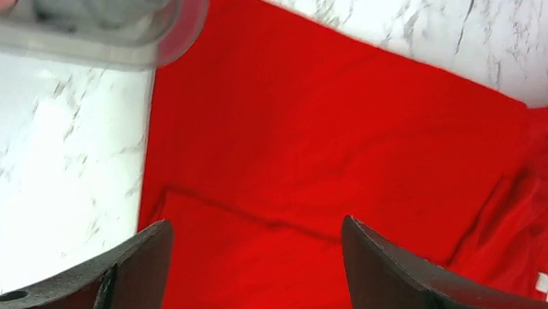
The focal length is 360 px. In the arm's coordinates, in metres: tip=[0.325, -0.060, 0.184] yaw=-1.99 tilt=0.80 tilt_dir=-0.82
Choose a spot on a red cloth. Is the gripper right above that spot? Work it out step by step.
Red cloth: at (289, 127)
Going straight down, the gripper lands at: (183, 177)
Gap right in the picture ~ 0.099 m
Gap up in the picture ~ 0.042 m
Picture right, in the arm's axes = (cos(yaw), sin(yaw)) = (cos(-1.99), sin(-1.99)) = (-0.407, -0.913)
Picture up, in the arm's axes = (-sin(yaw), cos(yaw)) = (0.913, -0.407)
Move = gap right * picture right + gap up * picture up = 0.099 * (-0.407, -0.913) + 0.042 * (0.913, -0.407) = (-0.002, -0.107) m
Target = tip + move = (0.325, -0.060) + (-0.002, -0.107) = (0.323, -0.167) m
Length of the move = sqrt((-0.002)**2 + (-0.107)**2) = 0.107 m
Lined up (within 0.02 m)? 0.107 >= 0.02, so no
